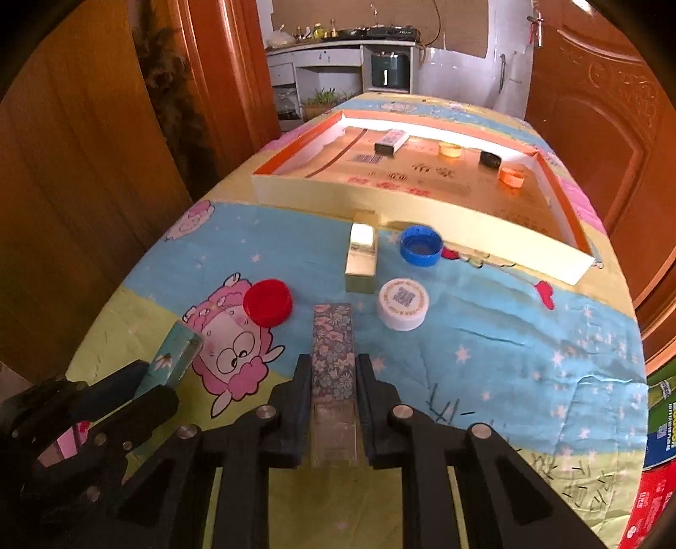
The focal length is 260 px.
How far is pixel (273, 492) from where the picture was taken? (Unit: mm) about 98 mm
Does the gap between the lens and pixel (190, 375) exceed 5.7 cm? yes
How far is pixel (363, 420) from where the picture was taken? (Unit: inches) about 3.3 in
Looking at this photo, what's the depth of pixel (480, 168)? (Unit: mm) about 251 mm
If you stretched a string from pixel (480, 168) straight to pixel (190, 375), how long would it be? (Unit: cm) about 35.5 cm
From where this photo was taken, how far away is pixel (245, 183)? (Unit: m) about 0.268 m
